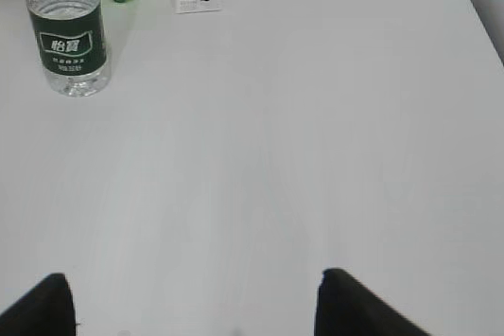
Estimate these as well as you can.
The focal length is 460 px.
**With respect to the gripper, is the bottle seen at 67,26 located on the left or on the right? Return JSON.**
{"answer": "left"}

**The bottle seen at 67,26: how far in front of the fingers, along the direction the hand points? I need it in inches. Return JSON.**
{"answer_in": 11.1}

